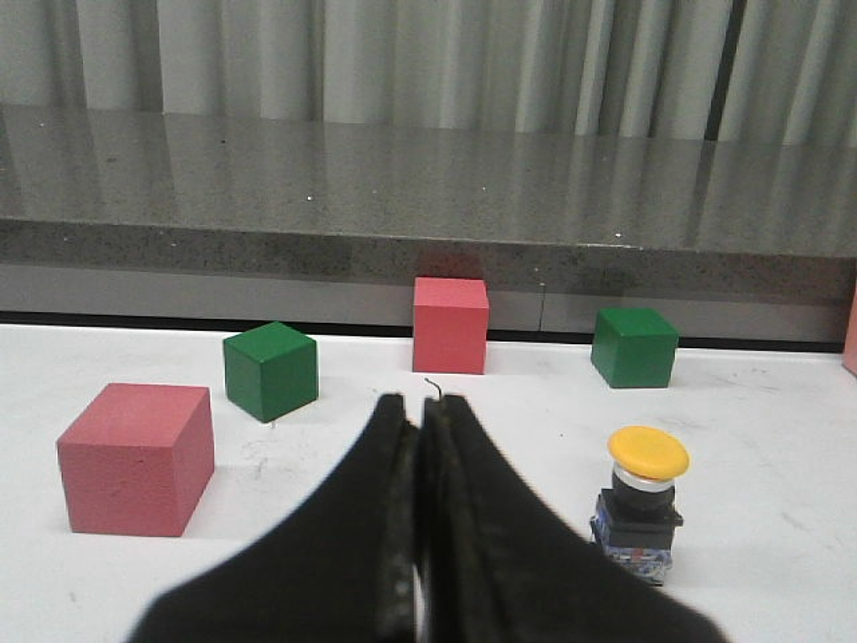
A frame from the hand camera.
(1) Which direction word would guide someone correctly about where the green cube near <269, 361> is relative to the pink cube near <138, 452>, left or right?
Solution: right
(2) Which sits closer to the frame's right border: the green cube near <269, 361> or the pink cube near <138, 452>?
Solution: the green cube
